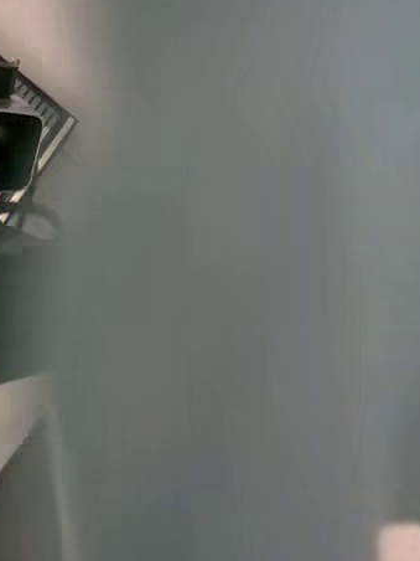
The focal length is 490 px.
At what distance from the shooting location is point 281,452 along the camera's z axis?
424 mm

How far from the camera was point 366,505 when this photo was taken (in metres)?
0.347

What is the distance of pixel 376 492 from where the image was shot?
0.346m

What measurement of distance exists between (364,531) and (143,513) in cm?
25.7

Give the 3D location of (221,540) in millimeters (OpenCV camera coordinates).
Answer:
(10, 219, 425)

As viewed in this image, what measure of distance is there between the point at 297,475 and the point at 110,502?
0.262 metres

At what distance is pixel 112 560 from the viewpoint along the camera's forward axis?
516mm

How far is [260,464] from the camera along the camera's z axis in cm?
43.5

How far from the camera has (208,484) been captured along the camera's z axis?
1.538ft

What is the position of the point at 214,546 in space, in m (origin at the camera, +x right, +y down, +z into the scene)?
(0.005, 0.226, 0.428)

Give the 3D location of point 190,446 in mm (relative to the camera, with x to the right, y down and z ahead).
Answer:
(-20, 169, 513)

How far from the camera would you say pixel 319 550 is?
35.7 centimetres

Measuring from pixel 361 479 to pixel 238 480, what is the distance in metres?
0.125

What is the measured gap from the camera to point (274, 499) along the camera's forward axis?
40.6 centimetres

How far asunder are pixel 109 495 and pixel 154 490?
0.082 meters

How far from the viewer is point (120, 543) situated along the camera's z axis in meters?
0.519

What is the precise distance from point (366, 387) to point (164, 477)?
24.4 centimetres
